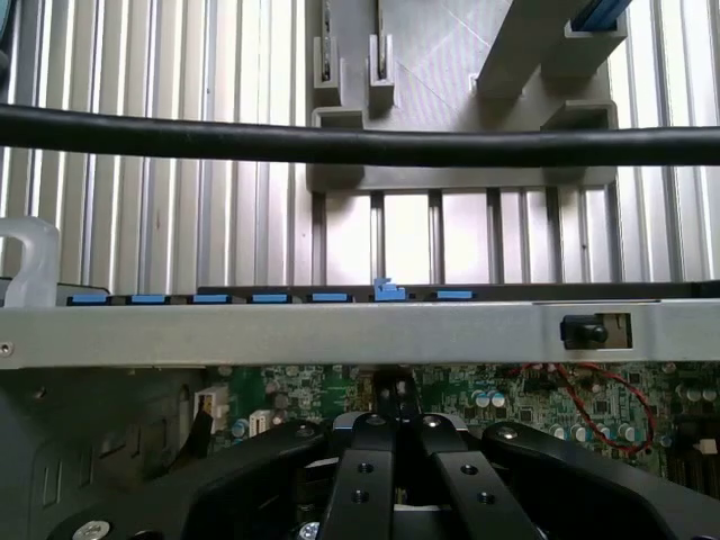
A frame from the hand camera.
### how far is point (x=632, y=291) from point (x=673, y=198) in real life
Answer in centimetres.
Looks like 8.2 cm.

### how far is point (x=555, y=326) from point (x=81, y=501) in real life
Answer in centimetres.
Looks like 18.0 cm.

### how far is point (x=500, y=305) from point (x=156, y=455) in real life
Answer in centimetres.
Looks like 19.6 cm.

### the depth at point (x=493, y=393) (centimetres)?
The depth is 26.6 cm.

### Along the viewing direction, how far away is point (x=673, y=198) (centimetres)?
29.8 cm.

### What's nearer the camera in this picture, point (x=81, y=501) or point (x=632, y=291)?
Closer: point (x=81, y=501)

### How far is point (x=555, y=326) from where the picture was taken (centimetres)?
Maybe 12.1 cm.

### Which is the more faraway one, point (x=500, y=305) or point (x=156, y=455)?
Point (x=156, y=455) is the farther one.

